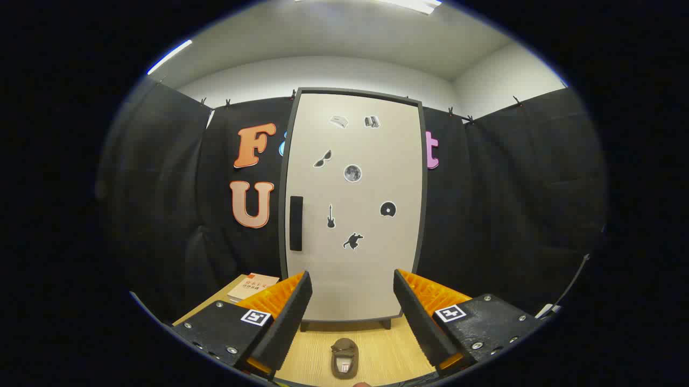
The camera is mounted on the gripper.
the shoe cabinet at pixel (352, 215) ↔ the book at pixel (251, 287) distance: 21.7 inches
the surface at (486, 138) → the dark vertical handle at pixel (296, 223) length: 49.0 inches
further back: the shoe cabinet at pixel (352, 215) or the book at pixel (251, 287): the book
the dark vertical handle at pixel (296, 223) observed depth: 14.1 inches
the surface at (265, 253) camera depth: 34.7 inches
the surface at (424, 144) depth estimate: 17.0 inches
